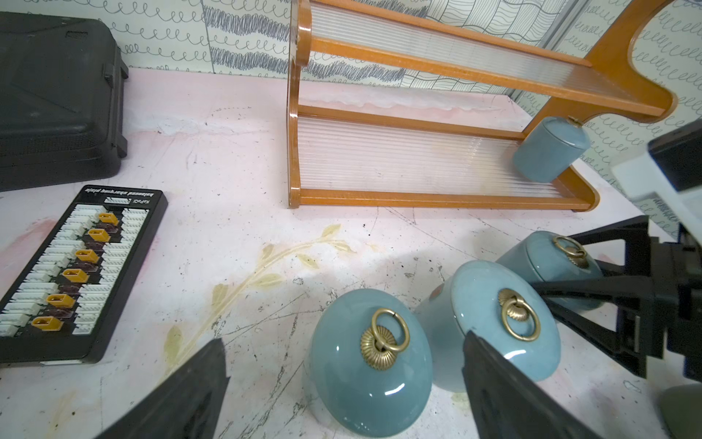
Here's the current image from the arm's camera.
Query: What's the lateral misalignment of the pale blue tea canister at pixel x=366, y=364 relative to the jaws? Answer in millimeters. Roughly is fine. Don't use digits.
Result: right: eleven millimetres
Query: My camera shows the pale blue tea canister at pixel x=366, y=364; should I move up or down in this frame to point straight at it?
Result: down
Query: Advance the TCP 40 millimetres along its approach direction: would it remain short of the pale blue tea canister at pixel x=366, y=364? Reply YES or NO.
Result: NO
